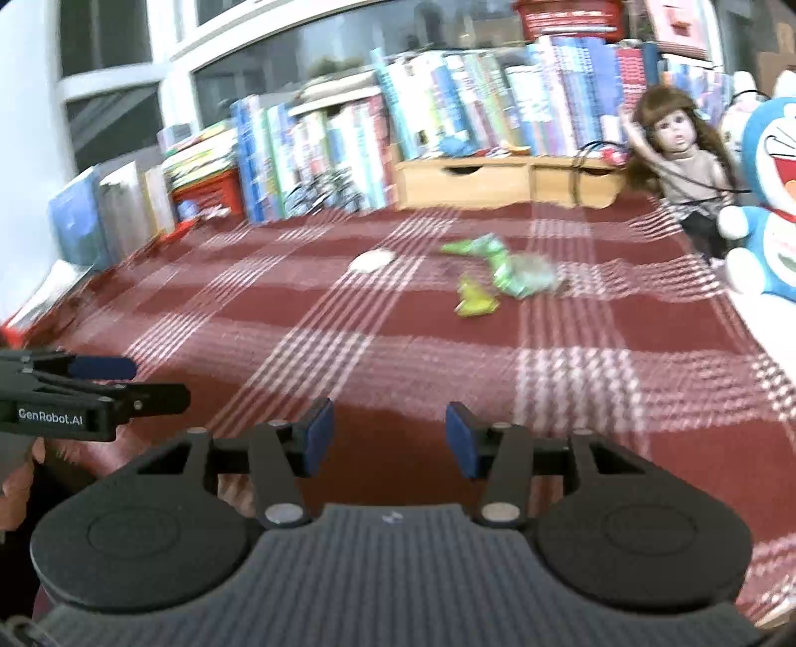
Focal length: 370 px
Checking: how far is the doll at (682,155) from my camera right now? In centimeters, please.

38.5 centimeters, roughly.

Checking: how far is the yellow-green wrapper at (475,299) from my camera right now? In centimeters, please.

31.9 centimeters, roughly.

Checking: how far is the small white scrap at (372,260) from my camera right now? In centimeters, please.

45.3 centimeters, roughly.

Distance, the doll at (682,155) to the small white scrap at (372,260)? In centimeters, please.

I'd say 48.9 centimeters.

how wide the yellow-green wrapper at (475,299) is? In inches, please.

Best guess: 1.4 inches.

